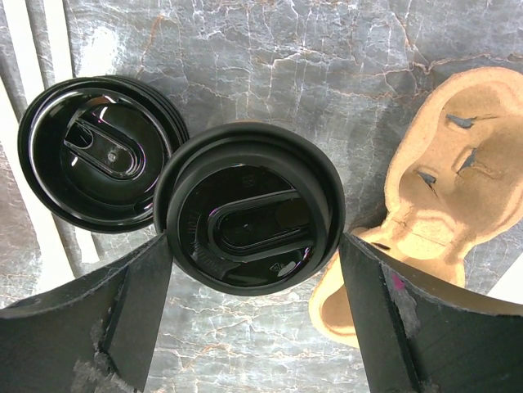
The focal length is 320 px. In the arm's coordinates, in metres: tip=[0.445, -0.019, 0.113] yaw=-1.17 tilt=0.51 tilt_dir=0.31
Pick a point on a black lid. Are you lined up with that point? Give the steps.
Black lid: at (249, 201)
Going straight down, the gripper lands at: (255, 241)
Gap right in the image ≈ -0.003 m
Gap up in the image ≈ 0.023 m
Image right, in the arm's axes = (cos(yaw), sin(yaw)) = (cos(-1.17), sin(-1.17)) = (0.390, -0.921)
Image up, in the arm's axes = (-sin(yaw), cos(yaw)) = (0.921, 0.390)
Move = gap right * image right + gap up * image up = -0.003 * (0.390, -0.921) + 0.023 * (0.921, 0.390) = (0.020, 0.012) m
Goal = tip + move = (0.445, -0.019) + (0.020, 0.012) = (0.465, -0.007) m
Distance to move = sqrt(0.020^2 + 0.012^2) = 0.023 m
Lined up (within 0.02 m)? 0.023 >= 0.02, so no
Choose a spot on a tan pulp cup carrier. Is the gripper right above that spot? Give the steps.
Tan pulp cup carrier: at (454, 180)
Going straight down, the gripper lands at: (255, 241)
Gap right in the image ≈ 0.158 m
Gap up in the image ≈ -0.003 m
Image right, in the arm's axes = (cos(yaw), sin(yaw)) = (cos(-1.17), sin(-1.17)) = (0.390, -0.921)
Image up, in the arm's axes = (-sin(yaw), cos(yaw)) = (0.921, 0.390)
Move = gap right * image right + gap up * image up = 0.158 * (0.390, -0.921) + (-0.003) * (0.921, 0.390) = (0.059, -0.147) m
Goal = tip + move = (0.445, -0.019) + (0.059, -0.147) = (0.504, -0.166) m
Distance to move = sqrt(0.059^2 + (-0.147)^2) = 0.158 m
Lined up (within 0.02 m)? 0.158 >= 0.02, so no
